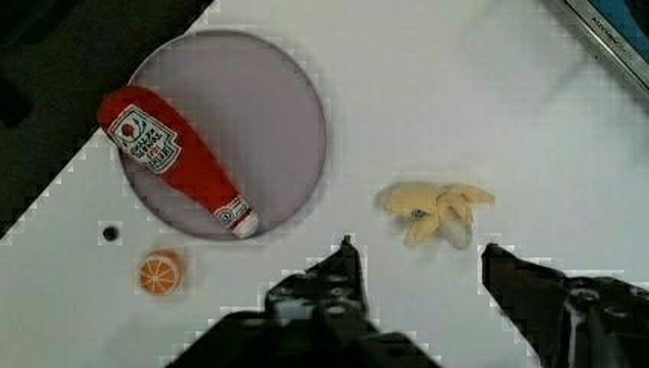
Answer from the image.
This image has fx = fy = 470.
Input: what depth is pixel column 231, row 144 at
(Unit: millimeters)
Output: Pixel column 231, row 144 sits about 580 millimeters away.
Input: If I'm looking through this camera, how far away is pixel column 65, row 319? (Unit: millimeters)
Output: Somewhere near 579 millimeters.
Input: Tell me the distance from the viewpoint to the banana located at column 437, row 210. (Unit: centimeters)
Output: Depth: 57.6 centimeters.
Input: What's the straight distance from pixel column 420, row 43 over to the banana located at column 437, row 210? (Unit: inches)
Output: The distance is about 8.3 inches.
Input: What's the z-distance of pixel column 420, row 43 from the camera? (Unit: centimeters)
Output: Estimated at 59.6 centimeters.
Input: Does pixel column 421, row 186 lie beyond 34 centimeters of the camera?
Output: yes
